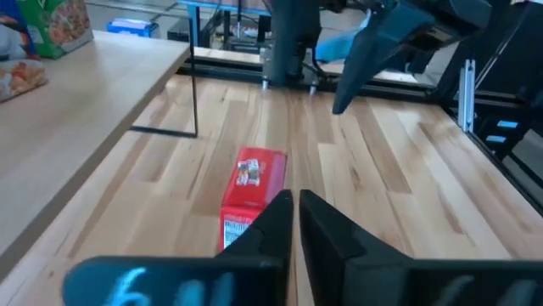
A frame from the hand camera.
Question: Would a gripper entering from the left border of the photo reach the blue cereal box seen at (x=21, y=65) sooner than one entering from the right border?
Answer: yes

Question: Starting at the middle of the photo, does the path to the blue cereal box seen at (x=21, y=65) head towards or away from the right border?
Answer: away from

